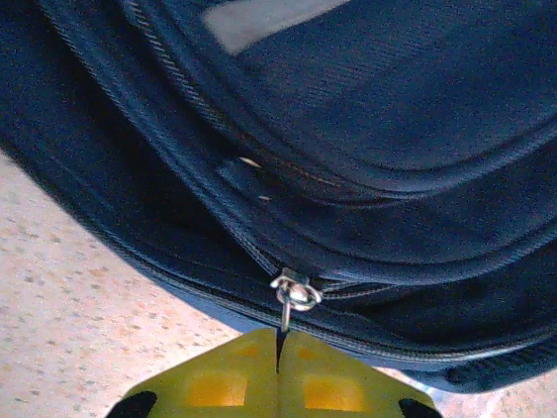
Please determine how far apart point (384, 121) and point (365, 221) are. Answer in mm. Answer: About 28 mm
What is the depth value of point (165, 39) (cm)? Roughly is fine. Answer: About 9 cm
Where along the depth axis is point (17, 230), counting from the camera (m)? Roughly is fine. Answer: About 0.16 m
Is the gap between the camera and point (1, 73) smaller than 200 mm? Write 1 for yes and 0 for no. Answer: 1
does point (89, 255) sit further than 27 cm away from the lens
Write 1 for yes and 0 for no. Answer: 0
